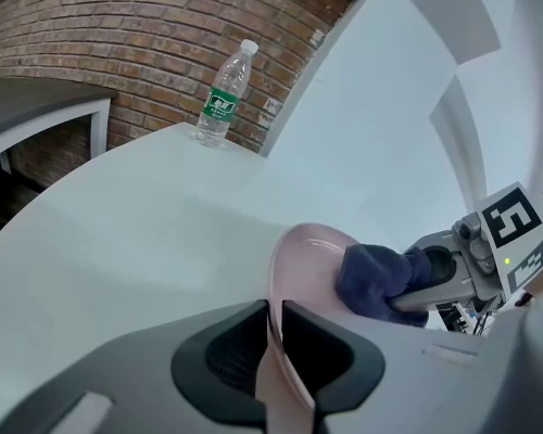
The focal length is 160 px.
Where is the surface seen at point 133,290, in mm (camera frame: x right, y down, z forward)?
(-93, 48, 85)

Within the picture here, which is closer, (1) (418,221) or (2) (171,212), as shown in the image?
(2) (171,212)

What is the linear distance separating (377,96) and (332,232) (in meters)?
0.474

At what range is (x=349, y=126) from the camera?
0.428 meters

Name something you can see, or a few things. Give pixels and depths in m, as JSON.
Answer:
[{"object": "green label", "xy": [225, 97], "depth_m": 0.267}]

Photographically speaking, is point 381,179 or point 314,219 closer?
point 314,219

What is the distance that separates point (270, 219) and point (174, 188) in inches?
5.35

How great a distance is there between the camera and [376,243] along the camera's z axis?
1.412ft

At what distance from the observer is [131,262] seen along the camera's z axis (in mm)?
97

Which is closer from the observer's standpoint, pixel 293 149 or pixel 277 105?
pixel 293 149

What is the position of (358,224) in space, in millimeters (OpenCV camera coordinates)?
(273, 21, 476)

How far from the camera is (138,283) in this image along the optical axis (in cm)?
9.0

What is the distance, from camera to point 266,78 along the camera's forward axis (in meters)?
0.479

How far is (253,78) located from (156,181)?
54.0 centimetres

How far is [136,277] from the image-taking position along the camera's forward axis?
92 millimetres

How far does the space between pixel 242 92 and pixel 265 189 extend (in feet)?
0.668

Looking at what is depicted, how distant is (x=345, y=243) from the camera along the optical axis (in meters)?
0.204

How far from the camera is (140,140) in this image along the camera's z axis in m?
0.220
